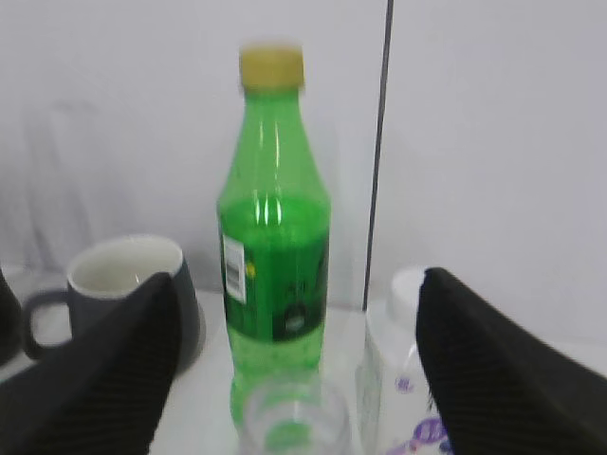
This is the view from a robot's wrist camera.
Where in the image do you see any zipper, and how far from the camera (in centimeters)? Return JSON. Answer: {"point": null, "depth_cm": null}
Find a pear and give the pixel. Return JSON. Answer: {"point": null}
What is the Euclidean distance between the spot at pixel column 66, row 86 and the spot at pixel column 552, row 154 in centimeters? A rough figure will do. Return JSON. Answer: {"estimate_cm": 39}
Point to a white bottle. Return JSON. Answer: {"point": [402, 379]}
